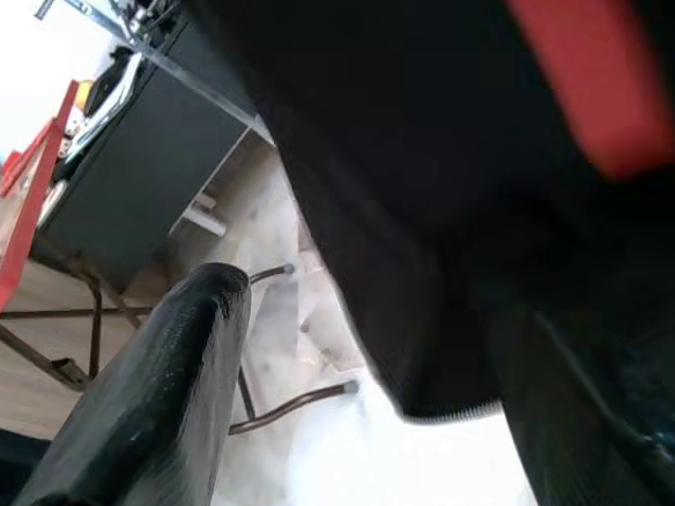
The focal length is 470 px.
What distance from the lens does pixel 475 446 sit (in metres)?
0.772

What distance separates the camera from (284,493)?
0.978 meters

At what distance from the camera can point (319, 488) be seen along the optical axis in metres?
0.925

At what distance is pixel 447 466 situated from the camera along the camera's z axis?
0.786 meters

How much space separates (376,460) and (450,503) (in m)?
0.160

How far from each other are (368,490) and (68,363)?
58.0 centimetres

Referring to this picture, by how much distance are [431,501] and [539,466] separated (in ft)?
2.652

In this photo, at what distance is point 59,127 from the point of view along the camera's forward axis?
79.8cm

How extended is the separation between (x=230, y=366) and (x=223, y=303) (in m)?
0.014

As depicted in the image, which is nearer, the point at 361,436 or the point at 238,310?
the point at 238,310

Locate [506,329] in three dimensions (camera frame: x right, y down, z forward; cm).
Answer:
(3.0, 1.4, 8.3)

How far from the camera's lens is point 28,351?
82.2 cm

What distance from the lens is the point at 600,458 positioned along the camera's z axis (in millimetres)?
61

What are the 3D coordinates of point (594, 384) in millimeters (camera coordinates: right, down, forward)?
(34, 17, 62)

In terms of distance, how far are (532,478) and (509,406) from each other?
0.012 meters

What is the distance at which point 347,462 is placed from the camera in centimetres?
90.9

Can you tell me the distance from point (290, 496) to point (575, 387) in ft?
3.384

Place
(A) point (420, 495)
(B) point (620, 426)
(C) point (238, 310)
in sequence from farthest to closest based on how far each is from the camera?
(A) point (420, 495), (C) point (238, 310), (B) point (620, 426)

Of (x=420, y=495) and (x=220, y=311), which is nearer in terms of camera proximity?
(x=220, y=311)

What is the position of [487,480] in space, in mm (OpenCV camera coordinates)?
(239, 363, 742)

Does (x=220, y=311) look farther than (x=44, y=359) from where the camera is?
No

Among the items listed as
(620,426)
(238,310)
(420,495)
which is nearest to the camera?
(620,426)

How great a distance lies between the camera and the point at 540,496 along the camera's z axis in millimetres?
78
